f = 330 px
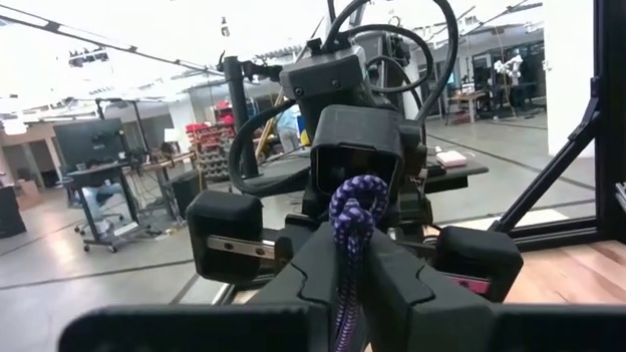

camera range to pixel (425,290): 0.06m.
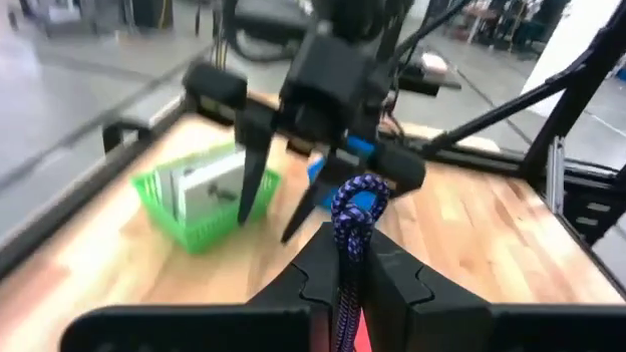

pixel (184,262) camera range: 0.36m.
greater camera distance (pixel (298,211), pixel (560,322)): Pixel (298,211).
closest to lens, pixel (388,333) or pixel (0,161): Pixel (388,333).
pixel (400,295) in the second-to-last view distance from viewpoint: 0.07m.
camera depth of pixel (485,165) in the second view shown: 0.66m.
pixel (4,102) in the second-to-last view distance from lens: 3.99m.
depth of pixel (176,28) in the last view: 4.13m.
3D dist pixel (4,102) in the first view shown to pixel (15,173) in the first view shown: 1.07m.
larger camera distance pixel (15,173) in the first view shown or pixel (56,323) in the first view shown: Pixel (15,173) in the first view shown.
